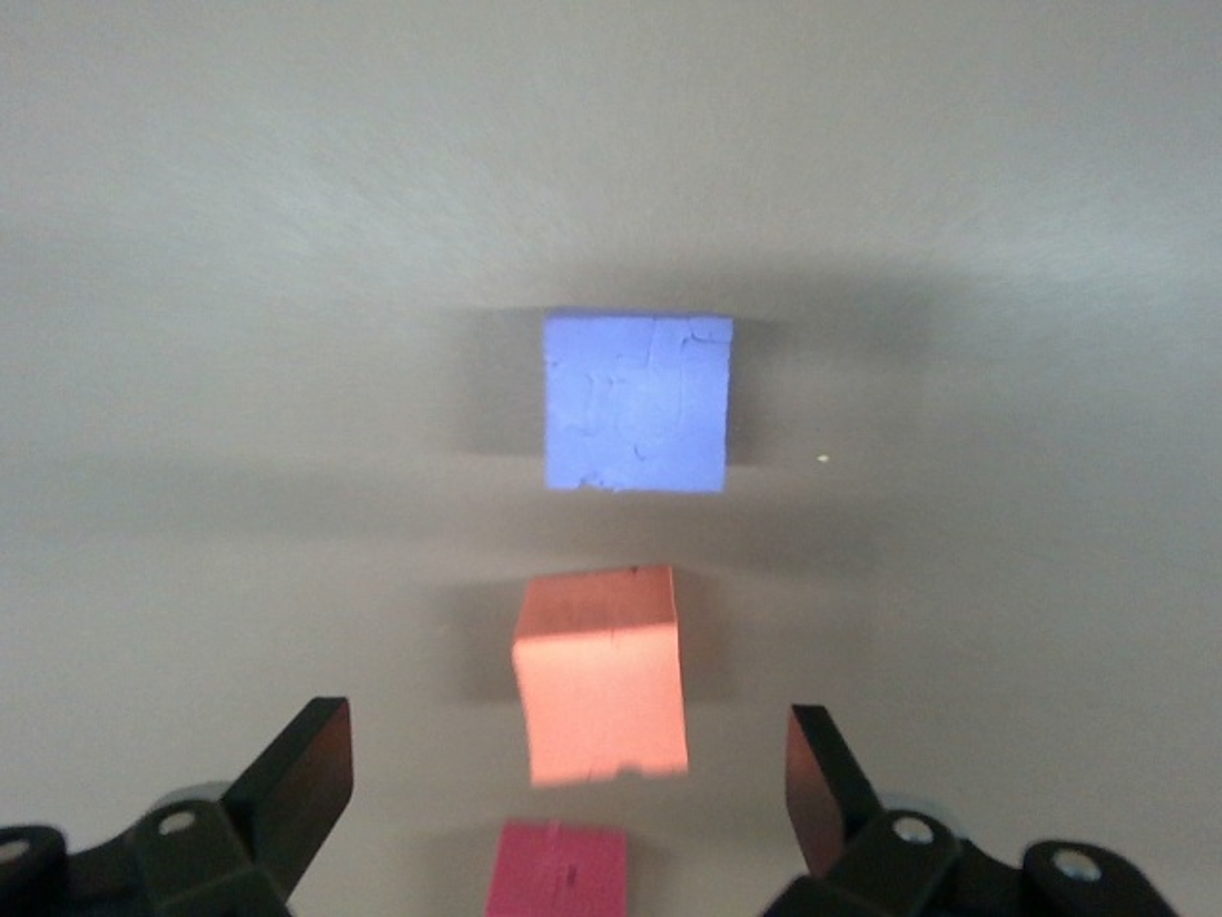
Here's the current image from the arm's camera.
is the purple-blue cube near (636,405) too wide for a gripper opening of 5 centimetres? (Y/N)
Y
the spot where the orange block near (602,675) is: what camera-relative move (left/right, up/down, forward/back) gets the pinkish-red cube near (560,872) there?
Right 2.0 centimetres, up 10.7 centimetres, back 6.0 centimetres
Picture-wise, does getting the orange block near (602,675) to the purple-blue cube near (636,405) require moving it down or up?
Up
